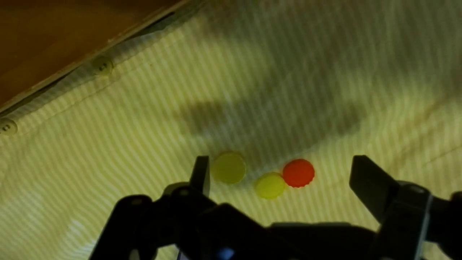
The red disc seen at (299, 172) is approximately 32 millimeters in width.
The red disc seen at (299, 172) has a depth from the camera of 266 millimeters.
